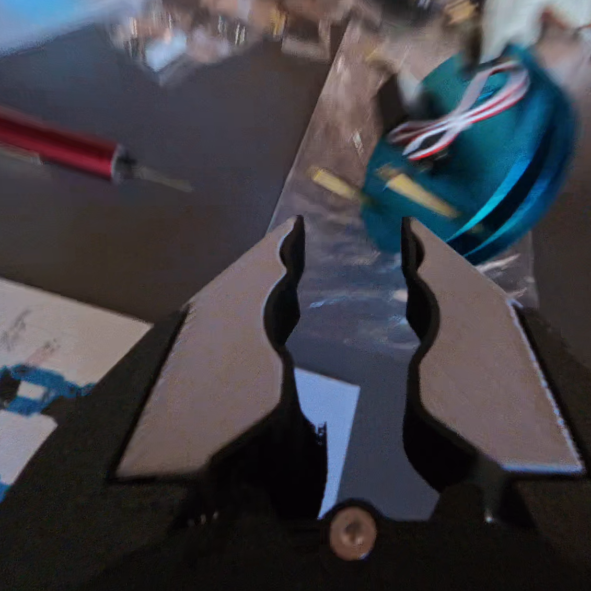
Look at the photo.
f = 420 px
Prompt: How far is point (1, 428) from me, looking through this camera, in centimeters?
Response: 18.9 cm

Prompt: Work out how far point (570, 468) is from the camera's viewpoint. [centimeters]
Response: 5.9 cm

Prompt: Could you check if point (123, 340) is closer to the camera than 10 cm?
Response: nope

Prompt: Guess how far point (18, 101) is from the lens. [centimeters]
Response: 26.5 cm

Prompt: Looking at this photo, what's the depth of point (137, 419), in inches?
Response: 3.0 in

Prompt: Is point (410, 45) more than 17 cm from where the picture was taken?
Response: yep

